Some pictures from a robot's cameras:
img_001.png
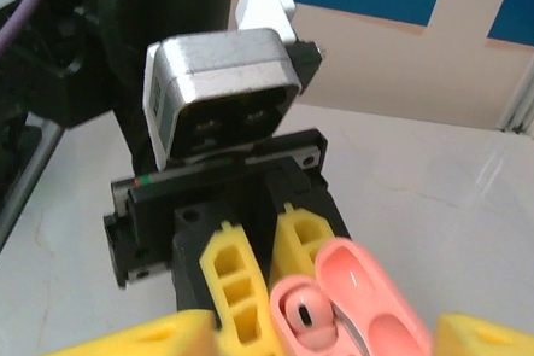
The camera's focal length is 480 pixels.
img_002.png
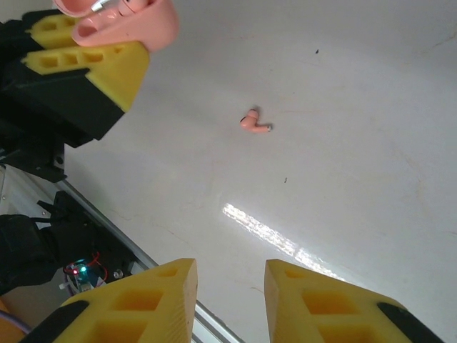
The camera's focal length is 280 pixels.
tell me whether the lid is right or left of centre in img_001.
right
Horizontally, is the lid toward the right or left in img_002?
left
